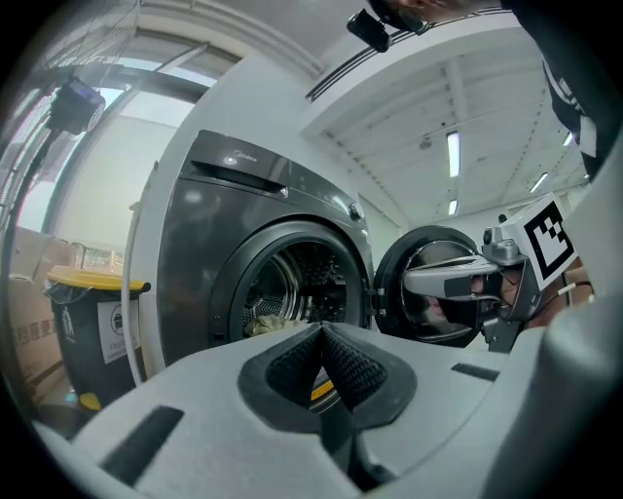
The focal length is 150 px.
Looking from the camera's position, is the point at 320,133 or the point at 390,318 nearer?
the point at 390,318

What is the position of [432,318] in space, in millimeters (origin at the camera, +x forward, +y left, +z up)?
(355, -358, -207)

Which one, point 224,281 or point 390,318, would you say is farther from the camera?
point 390,318

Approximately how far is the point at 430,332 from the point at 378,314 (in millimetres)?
181

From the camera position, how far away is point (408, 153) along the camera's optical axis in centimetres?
205.4

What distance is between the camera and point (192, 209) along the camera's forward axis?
0.175m

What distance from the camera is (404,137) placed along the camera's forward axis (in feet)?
5.802

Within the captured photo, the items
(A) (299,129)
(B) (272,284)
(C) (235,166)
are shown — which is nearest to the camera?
(C) (235,166)

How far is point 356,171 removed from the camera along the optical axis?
244.7cm

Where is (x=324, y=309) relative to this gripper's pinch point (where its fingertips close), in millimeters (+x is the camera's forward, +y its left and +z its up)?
(574, -38, -233)

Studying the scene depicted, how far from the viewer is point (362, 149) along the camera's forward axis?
6.961ft

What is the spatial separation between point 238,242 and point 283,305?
0.646 metres

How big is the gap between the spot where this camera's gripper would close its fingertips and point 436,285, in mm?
121

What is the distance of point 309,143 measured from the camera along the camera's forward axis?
5.451 feet

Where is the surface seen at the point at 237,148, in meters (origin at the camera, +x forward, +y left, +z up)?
(0.235, 0.153, 0.200)

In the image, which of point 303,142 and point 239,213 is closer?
point 239,213

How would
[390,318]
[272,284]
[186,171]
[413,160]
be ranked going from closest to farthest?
[186,171], [390,318], [272,284], [413,160]

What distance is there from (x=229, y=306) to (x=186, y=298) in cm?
6.4

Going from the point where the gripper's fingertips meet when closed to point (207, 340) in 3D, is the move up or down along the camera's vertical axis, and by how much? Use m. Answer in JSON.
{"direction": "down", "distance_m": 0.077}

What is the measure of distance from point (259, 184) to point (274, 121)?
172.3cm

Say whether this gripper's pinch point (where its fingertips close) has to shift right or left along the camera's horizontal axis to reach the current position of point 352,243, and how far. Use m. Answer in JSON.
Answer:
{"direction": "right", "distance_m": 0.109}

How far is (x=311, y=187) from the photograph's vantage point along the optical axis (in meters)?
0.349

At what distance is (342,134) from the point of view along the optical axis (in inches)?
73.13

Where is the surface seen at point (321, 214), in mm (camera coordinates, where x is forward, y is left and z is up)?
(354, -16, 87)

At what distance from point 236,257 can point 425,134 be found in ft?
9.639

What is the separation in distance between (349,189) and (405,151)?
1.275m

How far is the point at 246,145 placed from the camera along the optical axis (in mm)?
250
